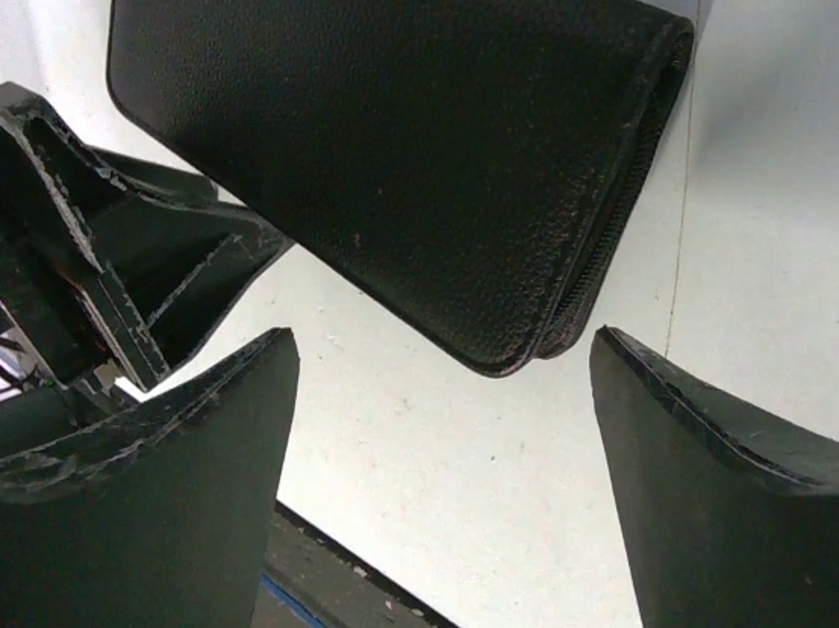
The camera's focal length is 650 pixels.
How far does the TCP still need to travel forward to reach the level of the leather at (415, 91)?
0.068 m.
